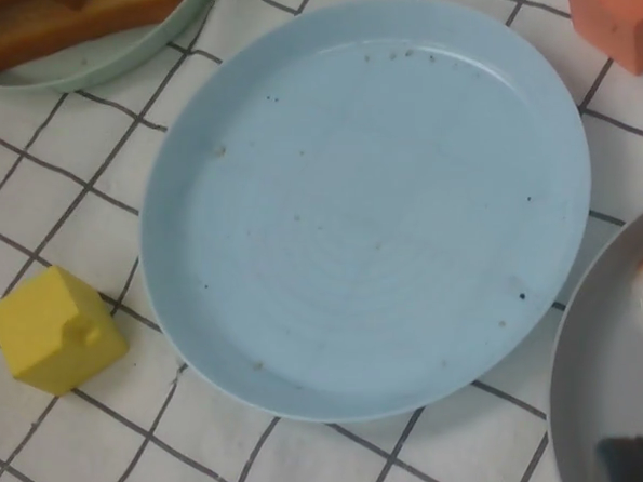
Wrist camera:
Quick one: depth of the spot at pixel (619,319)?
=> 35.1 centimeters
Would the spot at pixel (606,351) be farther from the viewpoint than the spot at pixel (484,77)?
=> no
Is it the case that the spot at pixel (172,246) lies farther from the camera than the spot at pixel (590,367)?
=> yes
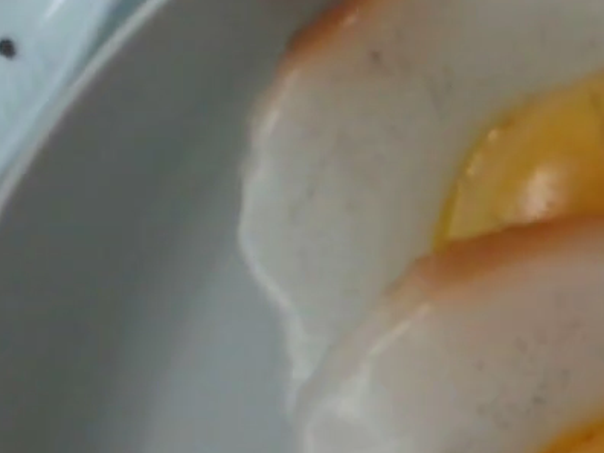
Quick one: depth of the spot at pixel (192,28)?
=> 13.6 centimeters
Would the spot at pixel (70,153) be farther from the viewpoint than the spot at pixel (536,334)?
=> yes
